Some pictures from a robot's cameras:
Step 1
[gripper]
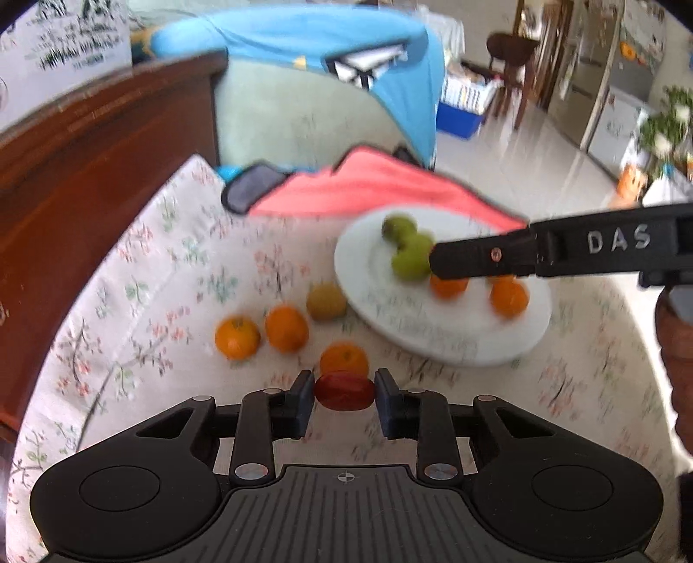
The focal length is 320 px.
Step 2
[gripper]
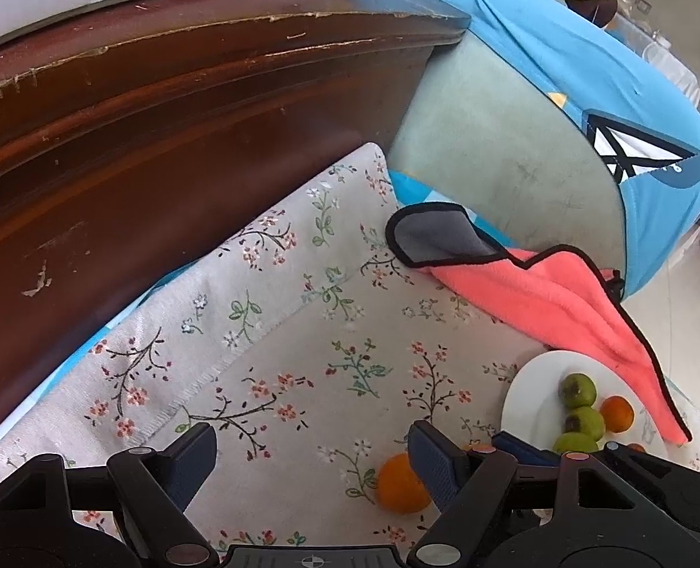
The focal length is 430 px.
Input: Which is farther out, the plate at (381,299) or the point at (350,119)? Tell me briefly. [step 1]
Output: The point at (350,119) lies farther out.
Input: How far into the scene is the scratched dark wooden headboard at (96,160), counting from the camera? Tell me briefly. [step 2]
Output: Its depth is about 0.137 m.
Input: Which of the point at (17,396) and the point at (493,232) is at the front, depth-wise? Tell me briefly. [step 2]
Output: The point at (17,396), by the look of it.
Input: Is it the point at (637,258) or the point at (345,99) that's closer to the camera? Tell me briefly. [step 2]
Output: That's the point at (345,99).
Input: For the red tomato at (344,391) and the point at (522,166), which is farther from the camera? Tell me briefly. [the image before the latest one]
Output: I think the point at (522,166).
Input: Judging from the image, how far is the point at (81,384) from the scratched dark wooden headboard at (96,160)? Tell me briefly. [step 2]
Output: About 0.107 m.
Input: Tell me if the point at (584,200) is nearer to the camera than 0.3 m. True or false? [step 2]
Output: False.
